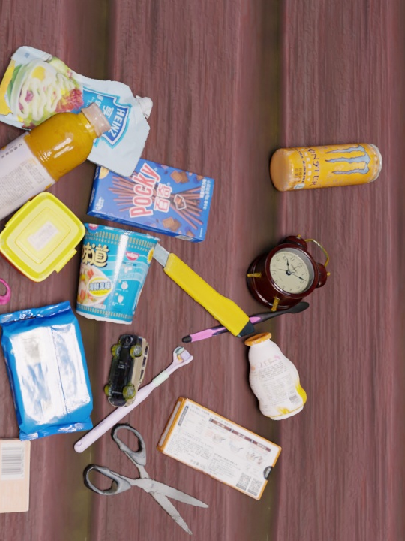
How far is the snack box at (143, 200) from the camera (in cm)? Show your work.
Edge pixels: (93, 180), (209, 211)
Actual span ~ 15.5 cm
Span in the image = sqrt((209 - 93)**2 + (211 - 180)**2) = 120 px
Focal length ~ 690 px
Depth = focal length * actual span / span in the image = 690 * 15.5 / 120 = 89.1 cm
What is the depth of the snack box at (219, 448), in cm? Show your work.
Edge pixels: (168, 420), (271, 471)
Actual span ~ 14.9 cm
Span in the image = sqrt((271 - 168)**2 + (471 - 420)**2) = 115 px
Depth = focal length * actual span / span in the image = 690 * 14.9 / 115 = 89.4 cm
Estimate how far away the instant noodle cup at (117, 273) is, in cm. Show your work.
Edge pixels: (120, 228), (103, 321)
Actual span ~ 11.4 cm
Span in the image = sqrt((120 - 103)**2 + (321 - 228)**2) = 95 px
Depth = focal length * actual span / span in the image = 690 * 11.4 / 95 = 82.8 cm
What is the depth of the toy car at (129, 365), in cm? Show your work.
Edge pixels: (132, 334), (118, 407)
Actual span ~ 9.2 cm
Span in the image = sqrt((132 - 118)**2 + (407 - 334)**2) = 74 px
Depth = focal length * actual span / span in the image = 690 * 9.2 / 74 = 85.8 cm
